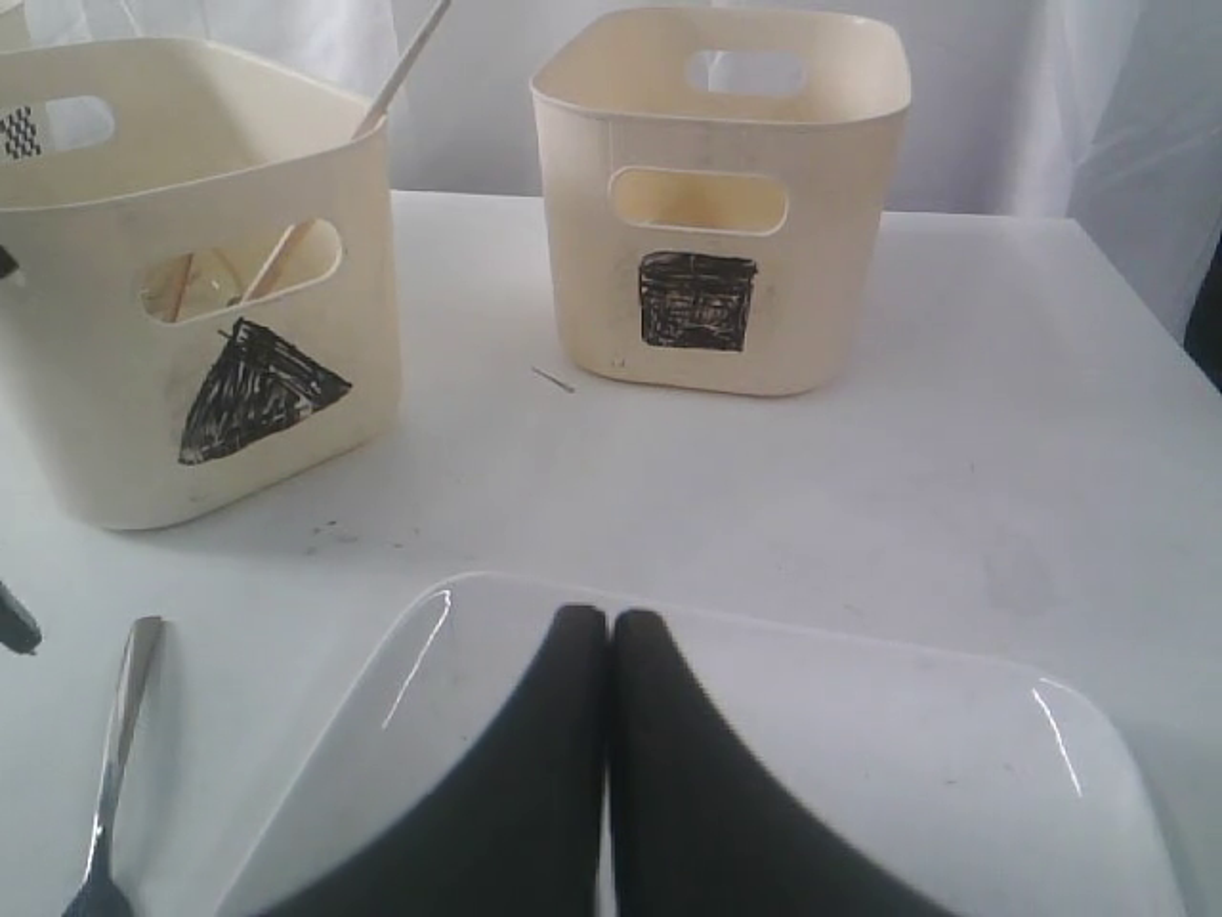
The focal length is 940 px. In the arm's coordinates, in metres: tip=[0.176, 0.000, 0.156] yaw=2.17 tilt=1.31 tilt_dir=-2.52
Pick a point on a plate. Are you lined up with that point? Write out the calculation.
Plate: at (917, 747)
Spot straight below the gripper: below the picture
Error right in the picture ≈ 0.099 m
Error up in the picture ≈ 0.116 m
Picture right, in the arm's axes = (cos(yaw), sin(yaw)) = (cos(2.17), sin(2.17)) = (-0.564, 0.826)
Picture up, in the arm's axes = (-sin(yaw), cos(yaw)) = (-0.826, -0.564)
Move = error right × picture right + error up × picture up = 0.099 × (-0.564, 0.826) + 0.116 × (-0.826, -0.564) = (-0.152, 0.016) m
New position = tip + move = (0.176, 0.000) + (-0.152, 0.016) = (0.024, 0.016) m
Length of the move = √((-0.152)² + 0.016²) = 0.153 m
Lined up (within 0.02 m)? 0.153 ≥ 0.02, so no
